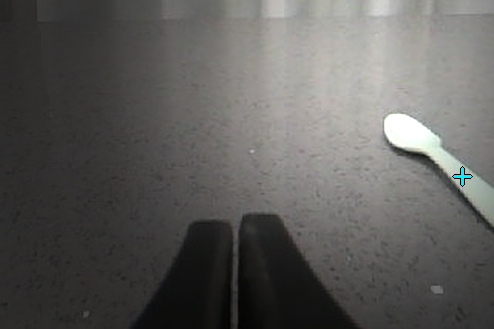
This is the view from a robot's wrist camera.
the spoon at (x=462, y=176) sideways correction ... Right by 5.5 inches
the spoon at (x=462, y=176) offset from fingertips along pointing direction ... 11.6 inches
